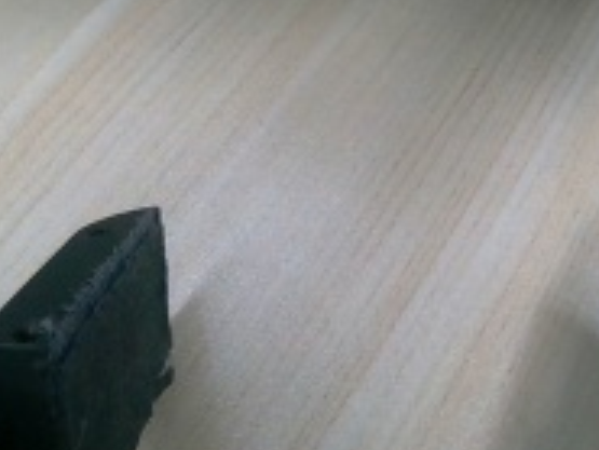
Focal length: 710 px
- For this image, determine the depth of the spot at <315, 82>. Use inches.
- 5.2 in, roughly.
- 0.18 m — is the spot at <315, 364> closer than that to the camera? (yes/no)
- Yes.
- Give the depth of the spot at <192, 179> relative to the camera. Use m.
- Roughly 0.122 m from the viewpoint.
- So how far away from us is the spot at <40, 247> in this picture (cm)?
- Depth: 11.7 cm.
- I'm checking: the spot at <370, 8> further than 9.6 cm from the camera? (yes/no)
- Yes.
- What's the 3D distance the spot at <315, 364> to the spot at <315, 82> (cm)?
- About 5.4 cm apart.
